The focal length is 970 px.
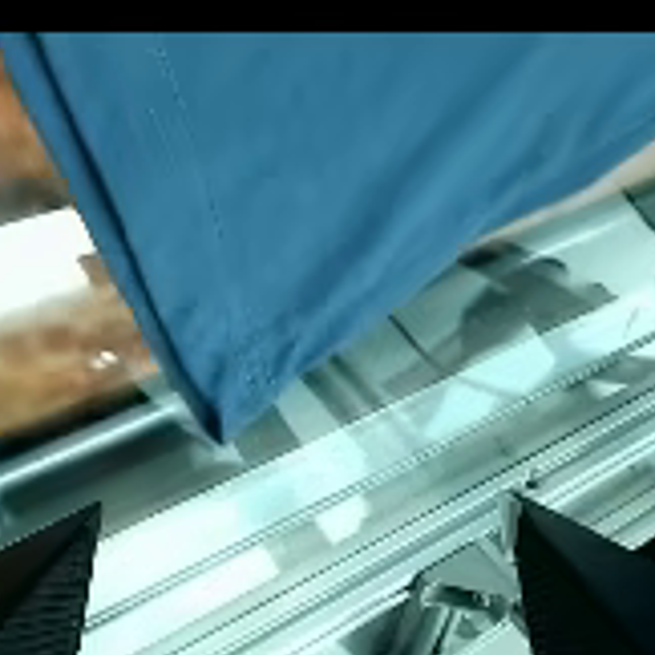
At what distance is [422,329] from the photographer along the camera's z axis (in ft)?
1.133

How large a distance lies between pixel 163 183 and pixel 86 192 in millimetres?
20

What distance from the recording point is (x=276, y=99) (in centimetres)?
24.5

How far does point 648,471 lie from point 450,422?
0.249 metres

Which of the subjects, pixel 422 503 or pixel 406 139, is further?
pixel 422 503

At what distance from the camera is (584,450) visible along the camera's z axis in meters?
0.438

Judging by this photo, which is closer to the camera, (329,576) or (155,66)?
(155,66)

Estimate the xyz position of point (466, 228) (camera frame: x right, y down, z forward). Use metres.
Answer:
(0.047, -0.033, 0.333)

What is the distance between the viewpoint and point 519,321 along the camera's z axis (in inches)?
14.12

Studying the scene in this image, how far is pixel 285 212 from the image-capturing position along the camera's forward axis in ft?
0.901

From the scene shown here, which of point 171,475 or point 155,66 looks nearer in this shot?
point 155,66

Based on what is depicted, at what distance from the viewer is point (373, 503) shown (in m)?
0.378

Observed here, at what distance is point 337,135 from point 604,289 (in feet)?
0.512

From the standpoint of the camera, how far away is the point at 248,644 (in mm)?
384

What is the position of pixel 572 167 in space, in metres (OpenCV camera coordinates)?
(0.086, -0.056, 0.348)

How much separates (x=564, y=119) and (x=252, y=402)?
138 mm

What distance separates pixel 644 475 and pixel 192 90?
1.403 ft

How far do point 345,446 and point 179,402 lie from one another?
67 mm

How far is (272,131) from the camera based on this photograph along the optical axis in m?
0.251

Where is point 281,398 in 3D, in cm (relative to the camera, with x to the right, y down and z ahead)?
(-1.5, 2.3, 31.9)

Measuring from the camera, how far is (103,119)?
21.8 cm
